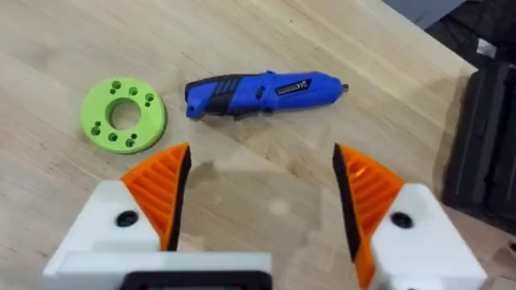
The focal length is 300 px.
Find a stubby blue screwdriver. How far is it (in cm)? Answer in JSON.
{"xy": [237, 96], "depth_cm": 35.3}
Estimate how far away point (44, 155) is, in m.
0.33
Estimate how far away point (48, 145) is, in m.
0.33
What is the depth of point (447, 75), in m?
0.48
